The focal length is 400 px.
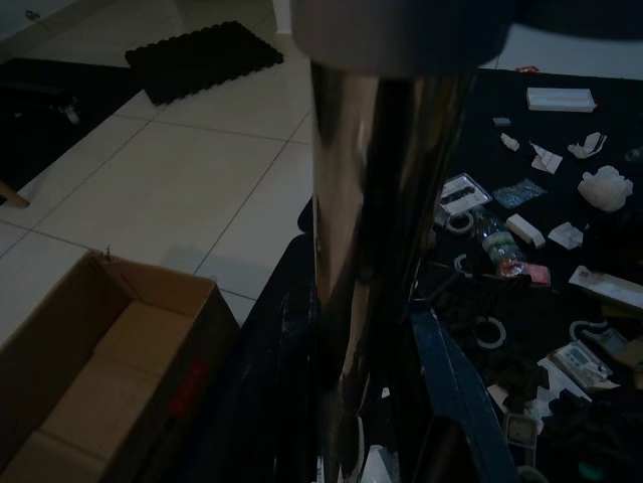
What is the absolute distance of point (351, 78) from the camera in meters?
0.063

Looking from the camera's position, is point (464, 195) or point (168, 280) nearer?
point (168, 280)

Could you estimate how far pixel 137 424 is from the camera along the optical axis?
558 mm

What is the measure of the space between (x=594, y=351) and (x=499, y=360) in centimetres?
18.9

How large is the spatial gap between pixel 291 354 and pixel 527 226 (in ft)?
3.056

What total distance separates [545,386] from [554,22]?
70.4cm

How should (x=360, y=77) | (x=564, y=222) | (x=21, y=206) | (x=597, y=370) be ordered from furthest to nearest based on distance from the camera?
(x=21, y=206)
(x=564, y=222)
(x=597, y=370)
(x=360, y=77)

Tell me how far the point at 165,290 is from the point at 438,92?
80.0 centimetres

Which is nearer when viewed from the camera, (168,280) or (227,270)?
(168,280)

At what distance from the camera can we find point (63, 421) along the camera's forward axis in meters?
0.736

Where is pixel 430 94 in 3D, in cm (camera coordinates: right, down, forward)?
(1.7, -2.4, 6.3)

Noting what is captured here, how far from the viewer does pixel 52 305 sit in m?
0.722

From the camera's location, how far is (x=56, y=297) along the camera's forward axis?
727mm

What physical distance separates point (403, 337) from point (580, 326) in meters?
0.814

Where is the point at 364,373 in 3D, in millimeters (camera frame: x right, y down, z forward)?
(8, 26, 80)

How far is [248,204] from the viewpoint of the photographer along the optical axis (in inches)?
41.96

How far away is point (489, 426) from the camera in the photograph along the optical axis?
6.4 cm

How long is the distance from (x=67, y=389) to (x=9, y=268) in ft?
1.443

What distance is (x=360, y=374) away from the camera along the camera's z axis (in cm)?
8.1

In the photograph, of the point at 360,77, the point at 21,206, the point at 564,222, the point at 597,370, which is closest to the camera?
the point at 360,77

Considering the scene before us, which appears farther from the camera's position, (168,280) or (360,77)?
(168,280)

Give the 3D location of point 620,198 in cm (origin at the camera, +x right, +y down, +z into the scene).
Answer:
(65.7, -10.1, 87.8)

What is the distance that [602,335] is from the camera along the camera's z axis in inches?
28.32
